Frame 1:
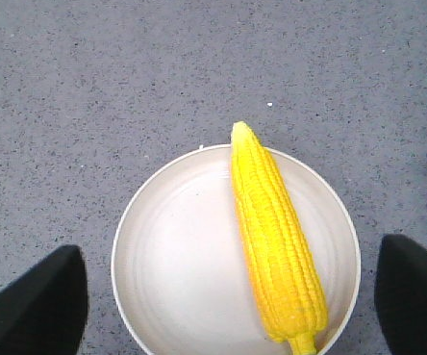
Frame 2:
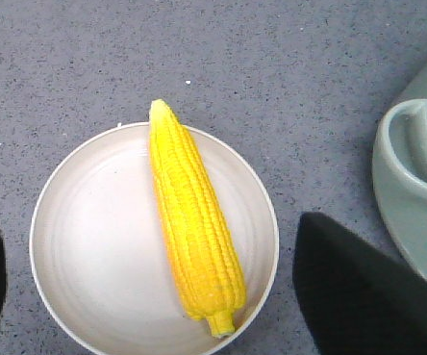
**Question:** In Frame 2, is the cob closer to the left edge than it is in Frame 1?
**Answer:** yes

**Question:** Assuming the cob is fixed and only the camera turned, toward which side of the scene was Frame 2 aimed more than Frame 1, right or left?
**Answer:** right

